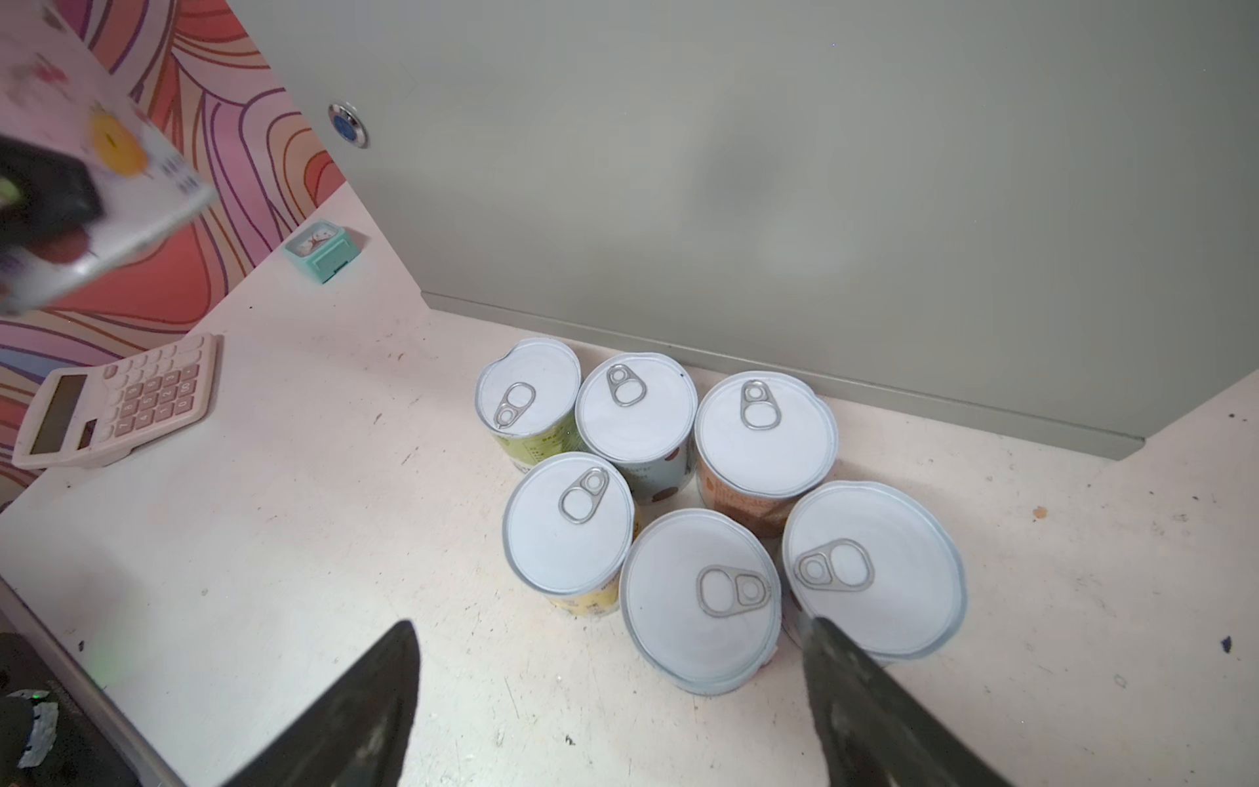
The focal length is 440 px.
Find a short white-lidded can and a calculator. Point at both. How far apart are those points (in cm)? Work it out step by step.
Short white-lidded can: pixel (636, 400), depth ≈ 26.9 cm
Calculator: pixel (98, 411), depth ≈ 42.9 cm
Gap in the image plane ≈ 51.2 cm
Depth gap = 42.9 - 26.9 = 16.0 cm
Straight-line distance = √(gap in the image plane² + depth gap²) = √(51.2² + 16.0²) = 53.6 cm
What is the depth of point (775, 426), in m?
0.24
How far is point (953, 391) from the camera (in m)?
0.27
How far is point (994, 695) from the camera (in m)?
0.21
